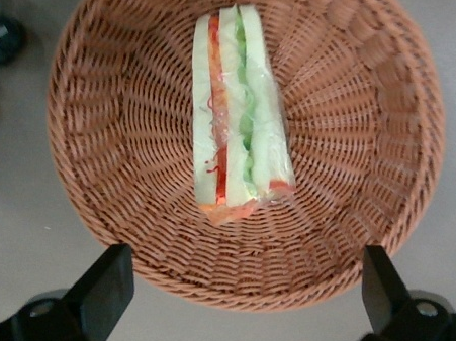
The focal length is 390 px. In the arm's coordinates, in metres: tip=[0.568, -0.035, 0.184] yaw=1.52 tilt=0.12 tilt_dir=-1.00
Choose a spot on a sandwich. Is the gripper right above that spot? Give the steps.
Sandwich: pixel (235, 110)
Going straight down, the gripper lands at: (266, 197)
Offset right in the picture ~ -0.022 m
Offset up in the picture ~ 0.042 m
Picture right, in the arm's axes = (cos(yaw), sin(yaw)) = (cos(1.52), sin(1.52)) = (0.051, 0.999)
Picture up, in the arm's axes = (-sin(yaw), cos(yaw)) = (-0.999, 0.051)
Move = offset right * picture right + offset up * picture up = -0.022 * (0.051, 0.999) + 0.042 * (-0.999, 0.051) = (-0.043, -0.020) m
Goal = tip + move = (0.568, -0.035) + (-0.043, -0.020) = (0.525, -0.055) m
Distance to move = sqrt((-0.043)**2 + (-0.020)**2) = 0.047 m
Lined up (within 0.02 m)? 0.047 >= 0.02, so no
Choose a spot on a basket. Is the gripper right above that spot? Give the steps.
Basket: pixel (368, 71)
Going straight down, the gripper lands at: (266, 197)
Offset right in the picture ~ 0.067 m
Offset up in the picture ~ 0.058 m
Picture right, in the arm's axes = (cos(yaw), sin(yaw)) = (cos(1.52), sin(1.52)) = (0.051, 0.999)
Picture up, in the arm's axes = (-sin(yaw), cos(yaw)) = (-0.999, 0.051)
Move = offset right * picture right + offset up * picture up = 0.067 * (0.051, 0.999) + 0.058 * (-0.999, 0.051) = (-0.055, 0.070) m
Goal = tip + move = (0.568, -0.035) + (-0.055, 0.070) = (0.513, 0.035) m
Distance to move = sqrt((-0.055)**2 + 0.070**2) = 0.089 m
Lined up (within 0.02 m)? 0.089 >= 0.02, so no
